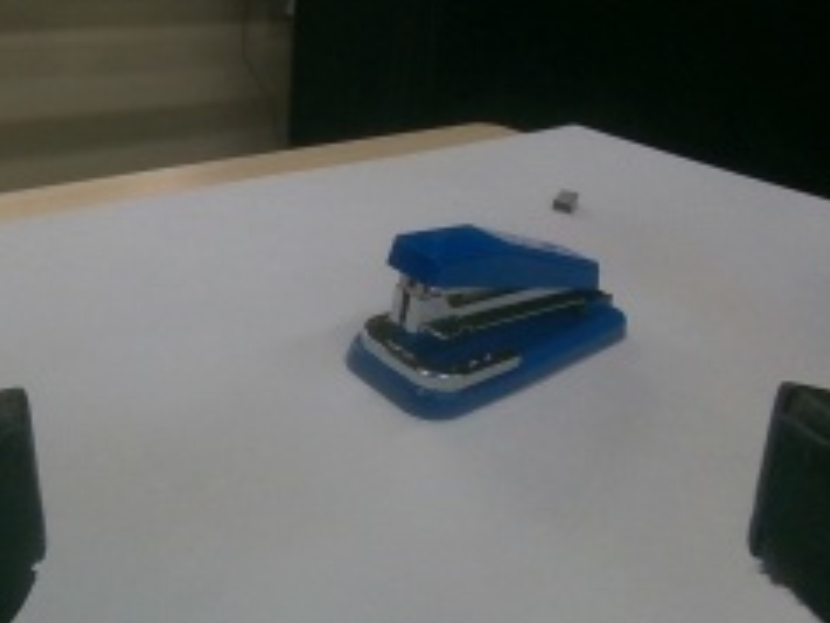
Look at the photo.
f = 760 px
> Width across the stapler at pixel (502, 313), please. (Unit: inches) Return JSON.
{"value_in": 2.8}
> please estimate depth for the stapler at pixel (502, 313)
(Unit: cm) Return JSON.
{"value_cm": 31.2}
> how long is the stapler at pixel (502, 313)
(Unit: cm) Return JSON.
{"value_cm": 11.0}
